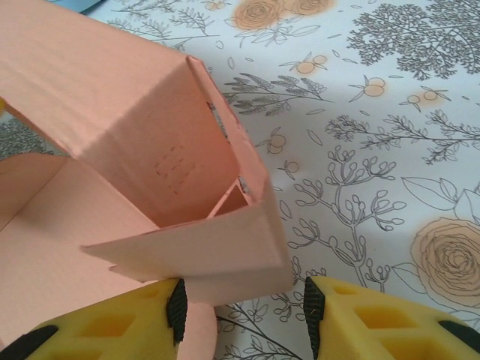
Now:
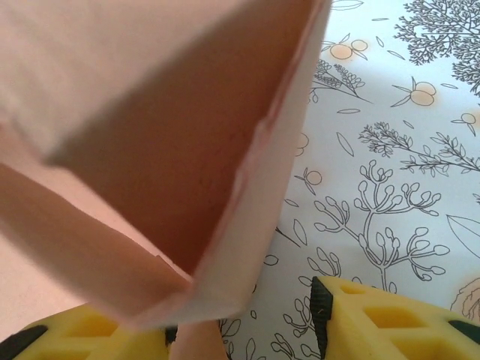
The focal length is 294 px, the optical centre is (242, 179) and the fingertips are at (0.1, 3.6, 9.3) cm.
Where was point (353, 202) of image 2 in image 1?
[325, 180]
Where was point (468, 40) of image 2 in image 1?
[408, 37]
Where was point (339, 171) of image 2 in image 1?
[311, 158]
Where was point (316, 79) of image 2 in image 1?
[287, 92]
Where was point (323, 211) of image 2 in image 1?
[302, 190]
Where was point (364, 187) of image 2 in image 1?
[333, 167]
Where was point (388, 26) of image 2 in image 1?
[341, 40]
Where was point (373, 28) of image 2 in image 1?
[329, 43]
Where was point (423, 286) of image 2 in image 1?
[386, 235]
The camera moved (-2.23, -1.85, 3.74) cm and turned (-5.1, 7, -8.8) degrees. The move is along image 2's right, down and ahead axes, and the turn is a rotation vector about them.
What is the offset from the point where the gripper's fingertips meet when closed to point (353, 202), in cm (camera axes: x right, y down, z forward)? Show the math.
In image 1: (325, 180)
Lens distortion: small
With the camera's turn undone = (325, 180) rotated by (5.1, -7, 8.8) degrees = (288, 164)
Disparity in x = 288 - 353 = -65 px
Pixels from centre = 288 - 242 = 46 px
Depth = (focal length · move right - pixels from centre · move ahead) / disparity = (294 · (-2.23) - 46 · 3.74) / (-65) = (-655.62 - 172.04) / (-65) = -827.66 / (-65) = 12.7 cm
Right of the camera = (x - centre x) · depth / focal length = (353 - 242) · 12.7 / 294 = 4.8 cm
Down from the camera = (y - centre y) · depth / focal length = (202 - 179) · 12.7 / 294 = 1.0 cm
From the fingertips = (right, down, depth) - fingertips = (4.8, 1.0, 12.7) - (0.1, 3.6, 9.3) = (4.7, -2.6, 3.4) cm
Between the fingers? no
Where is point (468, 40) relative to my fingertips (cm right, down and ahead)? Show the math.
In image 1: (408, 37)
Lens distortion: small
With the camera's turn undone = (408, 37) rotated by (5.1, -7, 8.8) degrees = (390, 38)
Disparity in x = 390 - 468 = -78 px
Pixels from centre = 390 - 242 = 148 px
Depth = (focal length · move right - pixels from centre · move ahead) / disparity = (294 · (-2.23) - 148 · 3.74) / (-78) = (-655.62 - 553.52) / (-78) = -1209.14 / (-78) = 15.5 cm
Right of the camera ≈ 12.1 cm
Down from the camera ≈ -7.5 cm
From the fingertips = (right, down, depth) - fingertips = (12.1, -7.5, 15.5) - (0.1, 3.6, 9.3) = (12.0, -11.1, 6.2) cm
Between the fingers? no
